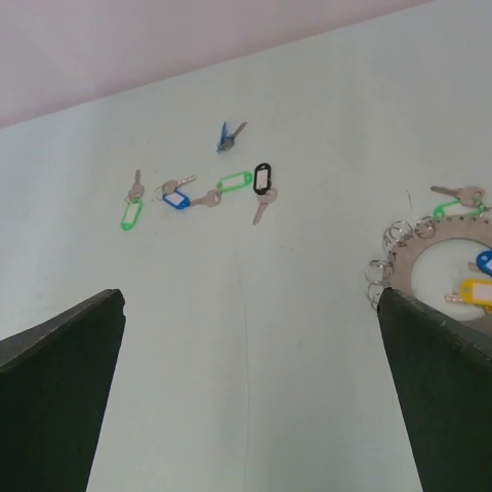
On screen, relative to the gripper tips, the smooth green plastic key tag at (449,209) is higher.
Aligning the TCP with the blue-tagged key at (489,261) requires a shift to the right.
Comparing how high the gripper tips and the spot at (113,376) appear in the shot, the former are higher.
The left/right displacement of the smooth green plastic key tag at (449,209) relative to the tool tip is 206 mm right.
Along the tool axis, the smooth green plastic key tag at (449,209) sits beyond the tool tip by 241 mm.
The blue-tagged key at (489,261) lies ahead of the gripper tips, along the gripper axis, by 175 mm.
